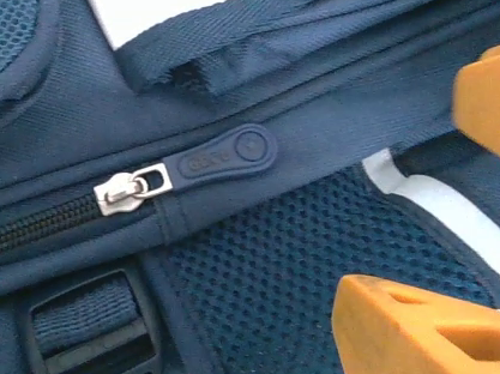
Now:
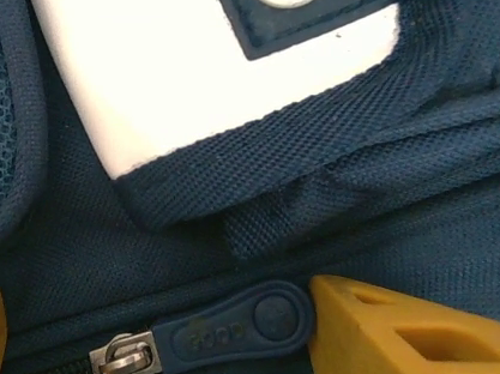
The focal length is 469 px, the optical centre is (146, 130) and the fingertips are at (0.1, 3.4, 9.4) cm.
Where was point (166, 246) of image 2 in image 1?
[155, 106]
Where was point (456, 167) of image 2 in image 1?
[338, 39]
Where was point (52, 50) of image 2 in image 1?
out of view
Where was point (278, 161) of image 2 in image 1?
[234, 23]
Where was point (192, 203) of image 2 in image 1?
[179, 51]
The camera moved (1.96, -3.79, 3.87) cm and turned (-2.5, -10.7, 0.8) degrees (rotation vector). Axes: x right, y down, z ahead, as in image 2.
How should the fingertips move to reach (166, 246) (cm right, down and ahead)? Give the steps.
In image 1: (155, 106)
Lens distortion: small
With the camera's turn undone = (155, 106) rotated by (2.5, 10.7, -0.8) degrees = (244, 84)
Parallax in y = 84 − 246 = -162 px
Pixels from centre = 84 − 130 = -46 px
Depth = (focal length × move down − pixels from centre × move ahead) / parallax = (469 × (-3.79) − (-46) × 3.87) / (-162) = (-1777.51 − (-178.02)) / (-162) = -1599.49 / (-162) = 9.9 cm
Right of the camera = (x − centre x) × depth / focal length = (166 − 146) × 9.9 / 469 = 0.4 cm
Down from the camera = (y − centre y) × depth / focal length = (246 − 130) × 9.9 / 469 = 2.4 cm
From the fingertips = (right, down, depth) − fingertips = (0.4, 2.4, 9.9) − (0.1, 3.4, 9.4) = (0.3, -1.0, 0.5) cm
Would closing now pinch that exact spot? maybe
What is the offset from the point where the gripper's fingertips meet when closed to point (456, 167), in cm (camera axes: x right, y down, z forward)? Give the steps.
In image 1: (338, 39)
Lens distortion: small
With the camera's turn undone = (338, 39) rotated by (2.5, 10.7, -0.8) degrees = (451, 3)
Parallax in y = 3 − 167 = -164 px
Pixels from centre = 3 − 130 = -127 px
Depth = (focal length × move down − pixels from centre × move ahead) / parallax = (469 × (-3.79) − (-127) × 3.87) / (-164) = (-1777.51 − (-491.49)) / (-164) = -1286.02 / (-164) = 7.8 cm
Right of the camera = (x − centre x) × depth / focal length = (456 − 146) × 7.8 / 469 = 5.2 cm
Down from the camera = (y − centre y) × depth / focal length = (167 − 130) × 7.8 / 469 = 0.6 cm
From the fingertips = (right, down, depth) − fingertips = (5.2, 0.6, 7.8) − (0.1, 3.4, 9.4) = (5.1, -2.8, -1.6) cm
Would closing now pinch that exact spot? no
